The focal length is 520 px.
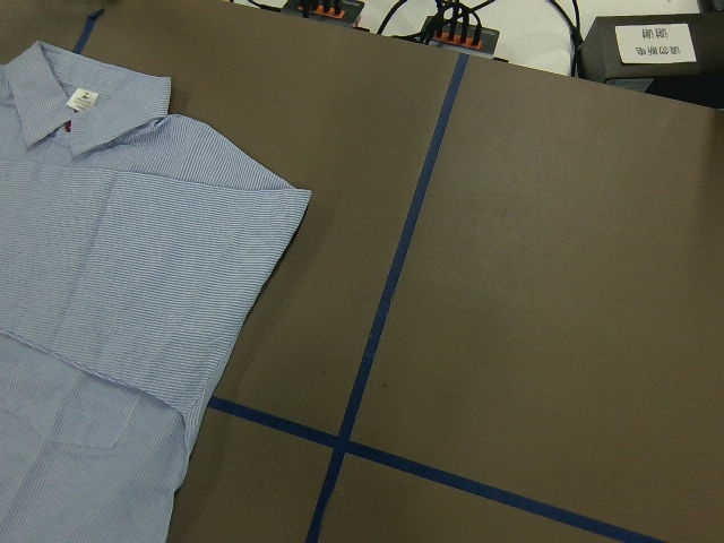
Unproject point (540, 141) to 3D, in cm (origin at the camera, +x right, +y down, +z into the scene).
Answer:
(17.0, -12.3, 50.4)

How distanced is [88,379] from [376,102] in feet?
1.223

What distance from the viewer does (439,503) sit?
0.421 metres

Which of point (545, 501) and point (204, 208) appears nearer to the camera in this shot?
point (545, 501)

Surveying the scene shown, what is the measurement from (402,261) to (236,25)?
0.317 m

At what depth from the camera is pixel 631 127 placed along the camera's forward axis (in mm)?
503

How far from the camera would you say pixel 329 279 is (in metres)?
0.477

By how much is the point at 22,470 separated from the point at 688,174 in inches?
25.54

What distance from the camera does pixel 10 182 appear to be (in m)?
0.520

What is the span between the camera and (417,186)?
49.8 centimetres

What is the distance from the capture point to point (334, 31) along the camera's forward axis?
0.550m

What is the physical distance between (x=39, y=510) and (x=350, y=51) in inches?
20.08

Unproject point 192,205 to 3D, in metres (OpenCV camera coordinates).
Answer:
(-0.164, -0.062, 0.502)

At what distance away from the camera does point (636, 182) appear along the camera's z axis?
19.21 inches

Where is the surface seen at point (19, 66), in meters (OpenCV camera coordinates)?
(-0.366, -0.217, 0.553)

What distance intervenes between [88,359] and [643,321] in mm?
487

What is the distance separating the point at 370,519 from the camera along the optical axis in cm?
42.0

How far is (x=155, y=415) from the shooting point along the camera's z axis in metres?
0.446

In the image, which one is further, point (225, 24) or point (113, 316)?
point (225, 24)

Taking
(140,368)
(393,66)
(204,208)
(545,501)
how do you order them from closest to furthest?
1. (545,501)
2. (140,368)
3. (204,208)
4. (393,66)

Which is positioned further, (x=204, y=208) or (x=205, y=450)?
(x=204, y=208)

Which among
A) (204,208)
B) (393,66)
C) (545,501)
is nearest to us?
(545,501)

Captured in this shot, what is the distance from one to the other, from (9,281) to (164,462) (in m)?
0.229
